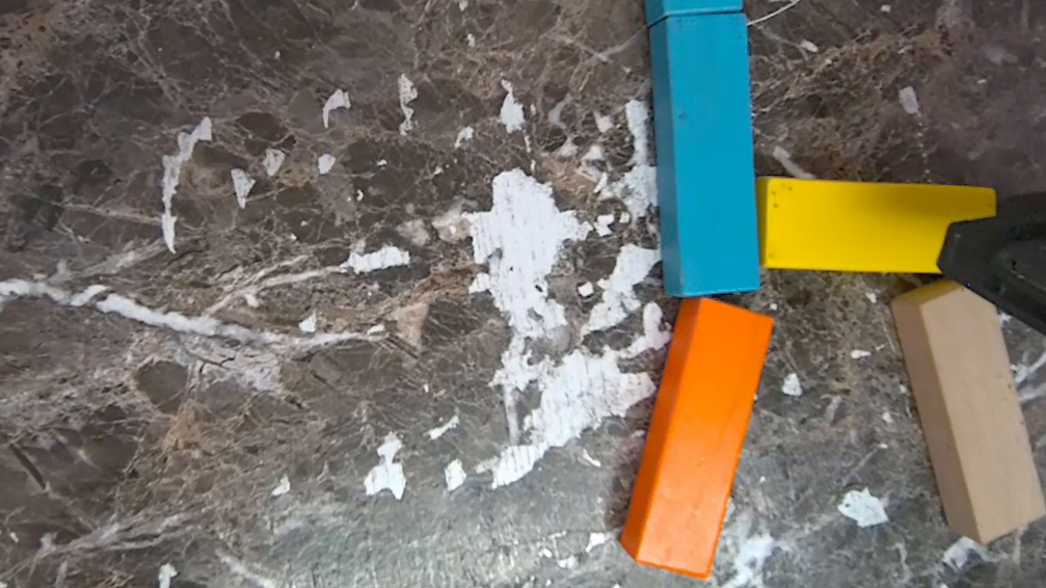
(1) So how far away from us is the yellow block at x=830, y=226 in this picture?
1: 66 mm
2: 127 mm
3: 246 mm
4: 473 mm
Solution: 3: 246 mm
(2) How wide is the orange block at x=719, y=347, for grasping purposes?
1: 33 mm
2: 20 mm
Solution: 1: 33 mm
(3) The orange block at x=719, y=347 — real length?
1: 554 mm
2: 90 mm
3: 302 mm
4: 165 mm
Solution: 2: 90 mm
